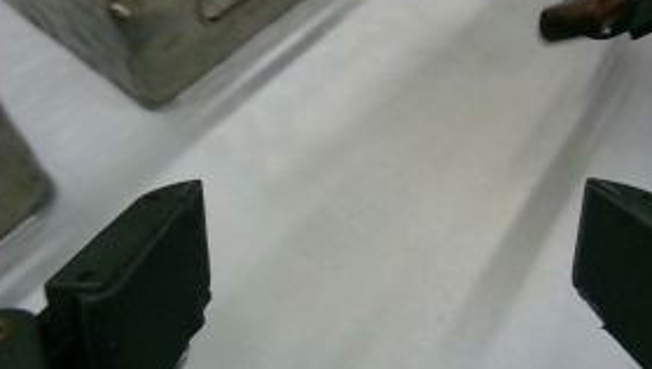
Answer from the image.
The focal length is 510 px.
- Depth-wise, the handle at pixel (576, 12) or the spot at pixel (636, 216): which comes first? Use a full sentence.
- Between the handle at pixel (576, 12) and the spot at pixel (636, 216), the one more in the foreground is the spot at pixel (636, 216).
- What distance separates the spot at pixel (454, 136) from the camera? Use a full sentence.
- From the lens, the spot at pixel (454, 136) is about 24.8 cm away.
- If you measured from the camera, would the spot at pixel (354, 290) or the spot at pixel (129, 106) be closer? Use a full sentence.
- Comparing the spot at pixel (354, 290) and the spot at pixel (129, 106), the smaller distance from the camera belongs to the spot at pixel (354, 290).
